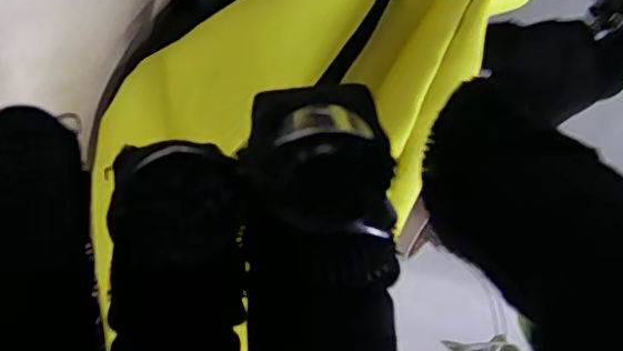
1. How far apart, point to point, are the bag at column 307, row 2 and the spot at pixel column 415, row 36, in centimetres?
About 4.0 centimetres.
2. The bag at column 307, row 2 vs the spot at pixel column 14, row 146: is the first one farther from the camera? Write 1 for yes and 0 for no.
1
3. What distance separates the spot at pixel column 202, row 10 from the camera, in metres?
About 0.200 metres.
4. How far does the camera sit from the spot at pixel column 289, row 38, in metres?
About 0.204 metres.
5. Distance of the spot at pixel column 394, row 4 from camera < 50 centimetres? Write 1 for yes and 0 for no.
1
